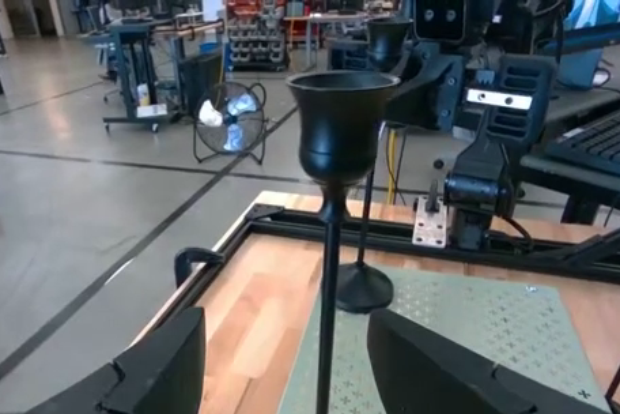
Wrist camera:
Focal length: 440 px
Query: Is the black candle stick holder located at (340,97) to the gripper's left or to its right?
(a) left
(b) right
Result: (b)
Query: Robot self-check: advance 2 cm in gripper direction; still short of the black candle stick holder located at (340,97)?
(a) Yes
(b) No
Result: (a)
